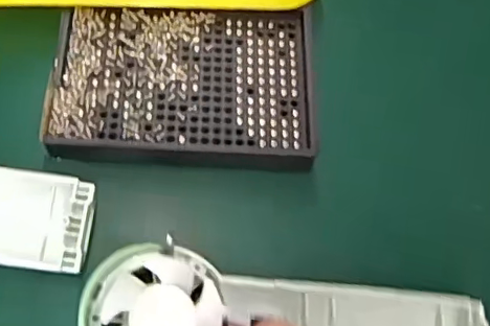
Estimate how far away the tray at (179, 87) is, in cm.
31.6
